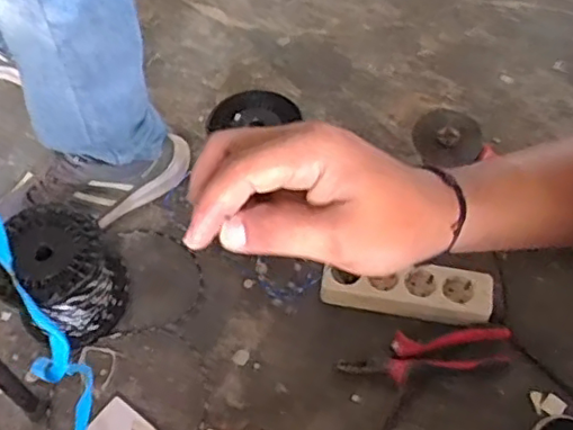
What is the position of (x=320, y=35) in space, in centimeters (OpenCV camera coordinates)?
(5.6, -29.6, 108.0)

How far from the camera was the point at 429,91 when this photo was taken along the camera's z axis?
3.322ft

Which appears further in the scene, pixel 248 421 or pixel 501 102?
pixel 501 102

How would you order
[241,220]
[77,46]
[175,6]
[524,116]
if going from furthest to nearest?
[175,6] → [524,116] → [77,46] → [241,220]

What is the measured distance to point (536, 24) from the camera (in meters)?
1.090

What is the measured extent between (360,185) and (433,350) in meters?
0.510

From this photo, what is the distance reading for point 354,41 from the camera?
3.512 feet

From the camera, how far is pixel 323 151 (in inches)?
11.84

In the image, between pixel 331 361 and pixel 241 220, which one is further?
pixel 331 361

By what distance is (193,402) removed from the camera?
2.464ft

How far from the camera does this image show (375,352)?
766 mm

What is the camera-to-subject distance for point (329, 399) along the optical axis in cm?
75.4

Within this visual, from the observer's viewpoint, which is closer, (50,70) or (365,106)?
(50,70)

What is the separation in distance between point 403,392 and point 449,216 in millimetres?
474

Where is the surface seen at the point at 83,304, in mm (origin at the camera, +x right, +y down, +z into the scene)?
(-228, 101, 754)

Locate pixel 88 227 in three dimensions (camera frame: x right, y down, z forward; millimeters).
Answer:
(-222, 14, 749)

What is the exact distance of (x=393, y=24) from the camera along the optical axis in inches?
43.24

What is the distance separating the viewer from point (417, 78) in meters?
1.024

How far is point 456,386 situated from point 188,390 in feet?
0.994

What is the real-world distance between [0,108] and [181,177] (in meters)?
0.317

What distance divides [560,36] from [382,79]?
1.052 ft

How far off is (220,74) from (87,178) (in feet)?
1.032

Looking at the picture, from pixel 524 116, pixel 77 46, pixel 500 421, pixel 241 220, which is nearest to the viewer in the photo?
pixel 241 220
